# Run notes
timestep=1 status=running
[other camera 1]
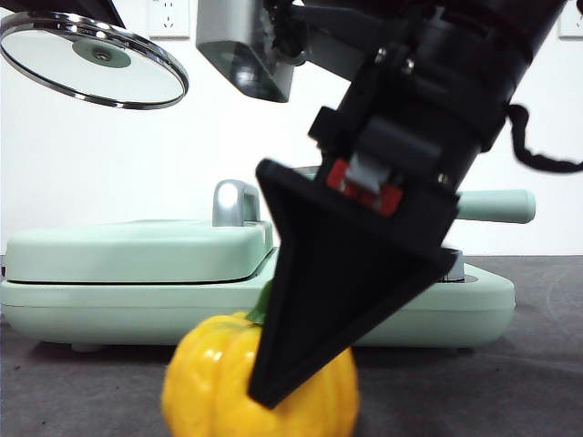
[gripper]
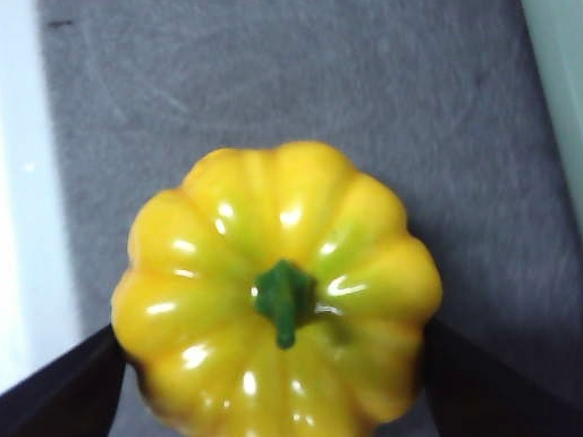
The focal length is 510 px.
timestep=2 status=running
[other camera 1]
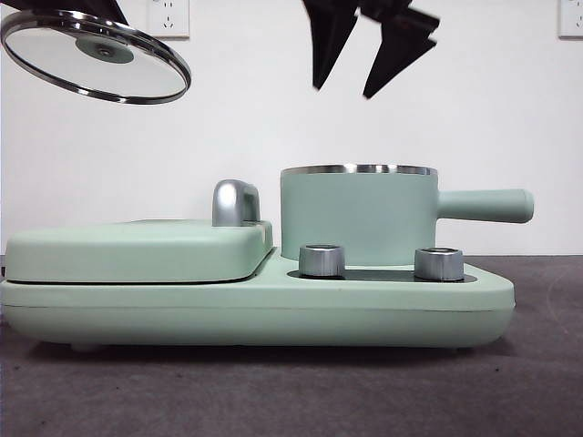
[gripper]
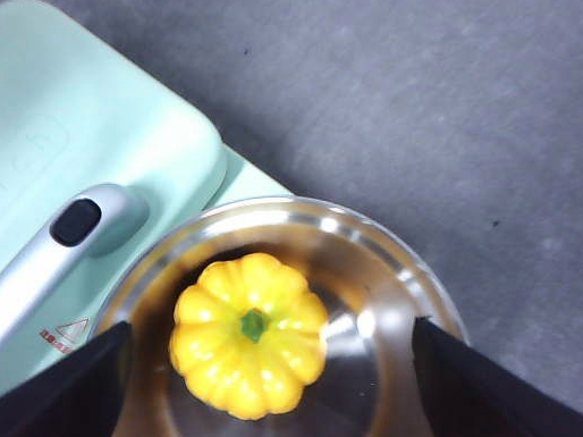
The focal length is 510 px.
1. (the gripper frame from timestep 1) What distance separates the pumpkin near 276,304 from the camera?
The depth is 3.7in.
